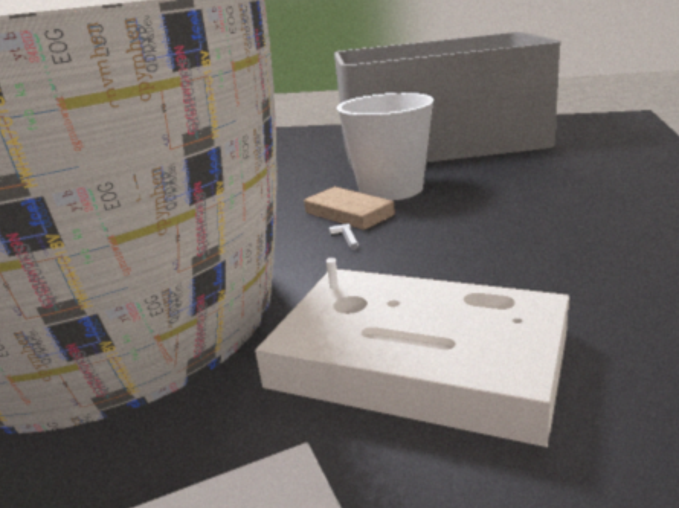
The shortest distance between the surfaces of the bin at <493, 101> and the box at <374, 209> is 8.7 centimetres.
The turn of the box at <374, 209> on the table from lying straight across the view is 46 deg.
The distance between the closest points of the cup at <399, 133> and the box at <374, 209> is 1.5 centimetres.
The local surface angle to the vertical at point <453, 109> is 0 deg.
